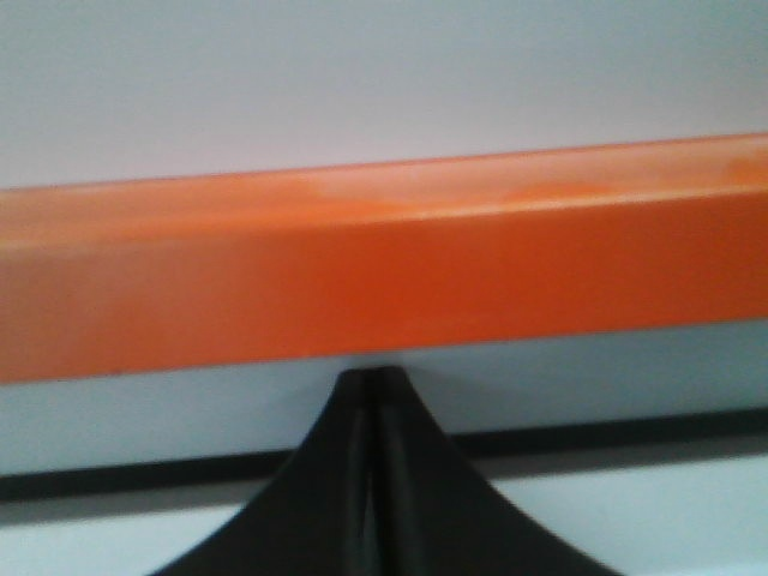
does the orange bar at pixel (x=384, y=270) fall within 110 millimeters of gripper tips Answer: Yes.
